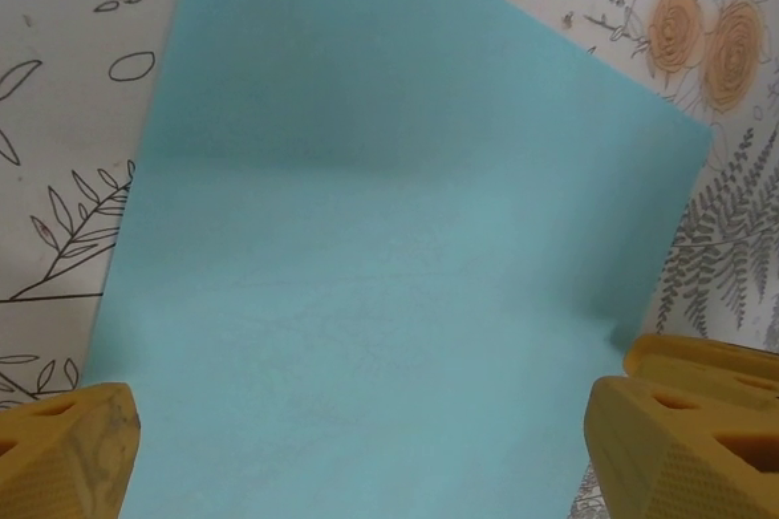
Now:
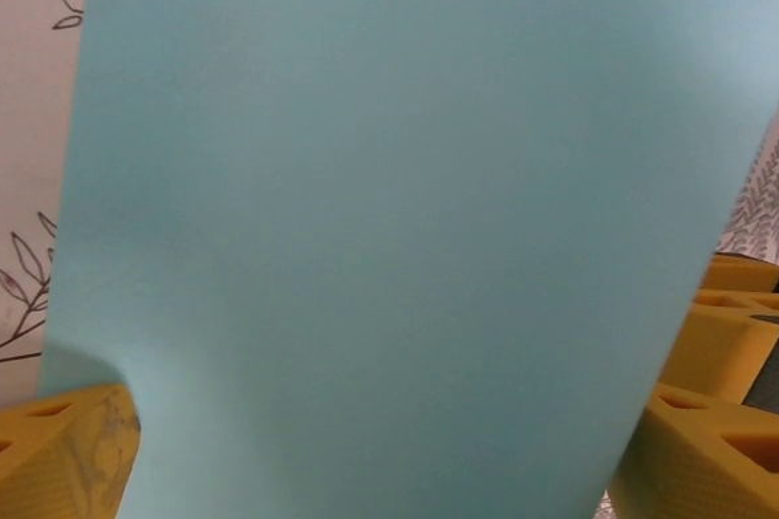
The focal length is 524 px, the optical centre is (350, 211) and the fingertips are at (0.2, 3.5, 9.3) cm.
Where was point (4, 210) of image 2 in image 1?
[44, 166]
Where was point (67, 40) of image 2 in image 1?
[105, 22]
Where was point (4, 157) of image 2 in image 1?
[47, 120]
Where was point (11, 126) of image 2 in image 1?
[54, 94]
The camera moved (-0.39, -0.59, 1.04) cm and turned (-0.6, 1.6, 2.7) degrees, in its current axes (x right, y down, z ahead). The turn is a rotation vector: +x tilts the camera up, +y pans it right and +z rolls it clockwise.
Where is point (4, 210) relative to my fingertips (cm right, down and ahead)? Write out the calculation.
In image 1: (44, 166)
Lens distortion: small
Corrected for the turn = (44, 166) rotated by (0.6, -1.6, -2.7) degrees = (22, 175)
Shift in y = 175 - 210 = -35 px
Pixels from centre = 175 - 211 = -36 px
Depth = (focal length * move down - pixels from centre * move ahead) / shift = (524 * (-0.59) - (-36) * 1.04) / (-35) = (-309.16 - (-37.44)) / (-35) = -271.72 / (-35) = 7.8 cm
Right of the camera = (x - centre x) * depth / focal length = (4 - 350) * 7.8 / 524 = -5.2 cm
Down from the camera = (y - centre y) * depth / focal length = (210 - 211) * 7.8 / 524 = 0.0 cm
Offset = (right, down, depth) - fingertips = (-5.2, 0.0, 7.8) - (0.2, 3.5, 9.3) = (-5.4, -3.5, -1.5) cm
If I closed now, would that point be between the fingertips? no
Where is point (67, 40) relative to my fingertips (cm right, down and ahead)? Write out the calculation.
In image 1: (105, 22)
Lens distortion: small
Corrected for the turn = (105, 22) rotated by (0.6, -1.6, -2.7) degrees = (77, 25)
Shift in y = 25 - 40 = -15 px
Pixels from centre = 25 - 211 = -186 px
Depth = (focal length * move down - pixels from centre * move ahead) / shift = (524 * (-0.59) - (-186) * 1.04) / (-15) = (-309.16 - (-193.44)) / (-15) = -115.72 / (-15) = 7.7 cm
Right of the camera = (x - centre x) * depth / focal length = (67 - 350) * 7.7 / 524 = -4.2 cm
Down from the camera = (y - centre y) * depth / focal length = (40 - 211) * 7.7 / 524 = -2.5 cm
Offset = (right, down, depth) - fingertips = (-4.2, -2.5, 7.7) - (0.2, 3.5, 9.3) = (-4.4, -6.0, -1.6) cm
If I closed now, would that point be between the fingertips? no
